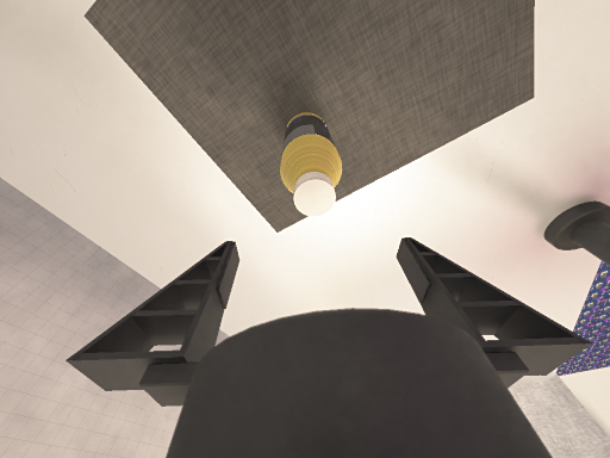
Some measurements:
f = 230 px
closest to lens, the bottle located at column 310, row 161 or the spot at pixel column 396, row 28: bottle located at column 310, row 161
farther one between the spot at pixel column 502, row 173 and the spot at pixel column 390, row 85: spot at pixel column 502, row 173
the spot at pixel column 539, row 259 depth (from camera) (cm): 44.3
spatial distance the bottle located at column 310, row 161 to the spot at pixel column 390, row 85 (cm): 17.0
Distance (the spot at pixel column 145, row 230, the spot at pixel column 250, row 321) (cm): 30.5
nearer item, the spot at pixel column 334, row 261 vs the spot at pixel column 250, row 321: spot at pixel column 334, row 261
